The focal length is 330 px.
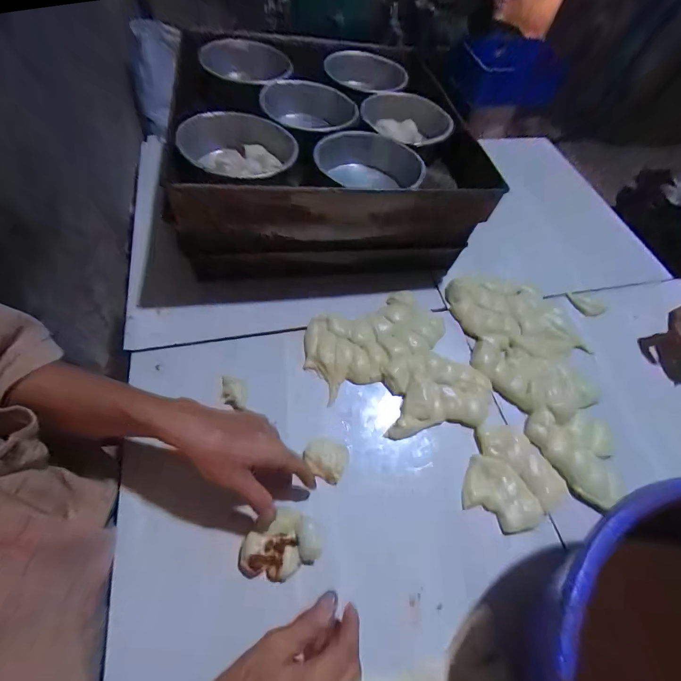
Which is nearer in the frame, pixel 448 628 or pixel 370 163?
pixel 448 628

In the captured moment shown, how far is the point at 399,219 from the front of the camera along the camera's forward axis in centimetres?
46.4

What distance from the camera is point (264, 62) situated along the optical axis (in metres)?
0.646

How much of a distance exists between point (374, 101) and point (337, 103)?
0.066 metres

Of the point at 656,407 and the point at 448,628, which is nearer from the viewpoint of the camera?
the point at 448,628

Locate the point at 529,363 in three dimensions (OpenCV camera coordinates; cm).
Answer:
(28.9, 3.5, 50.2)

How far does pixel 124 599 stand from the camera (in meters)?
0.344

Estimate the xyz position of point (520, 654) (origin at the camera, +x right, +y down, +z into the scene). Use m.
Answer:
(0.176, 0.306, 0.320)

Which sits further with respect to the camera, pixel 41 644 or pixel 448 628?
pixel 448 628

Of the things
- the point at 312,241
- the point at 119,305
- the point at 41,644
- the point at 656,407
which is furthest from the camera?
the point at 119,305

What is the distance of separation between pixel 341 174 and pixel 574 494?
57.7 cm

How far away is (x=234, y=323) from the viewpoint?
0.497m

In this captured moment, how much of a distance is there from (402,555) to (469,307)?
1.251 feet

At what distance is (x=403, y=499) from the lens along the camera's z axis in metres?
0.411

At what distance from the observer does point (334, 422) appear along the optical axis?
0.442 meters

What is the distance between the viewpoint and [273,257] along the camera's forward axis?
50.0 cm

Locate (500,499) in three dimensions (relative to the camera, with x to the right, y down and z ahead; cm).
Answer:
(19.9, 19.7, 40.7)

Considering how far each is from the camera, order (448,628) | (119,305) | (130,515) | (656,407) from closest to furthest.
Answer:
1. (448,628)
2. (130,515)
3. (656,407)
4. (119,305)

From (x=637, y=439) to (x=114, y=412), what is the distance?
778 millimetres

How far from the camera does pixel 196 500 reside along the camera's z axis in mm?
378

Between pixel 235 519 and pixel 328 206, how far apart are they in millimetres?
392

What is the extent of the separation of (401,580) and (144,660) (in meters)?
0.268

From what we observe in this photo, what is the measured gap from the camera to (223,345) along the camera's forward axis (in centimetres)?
47.8
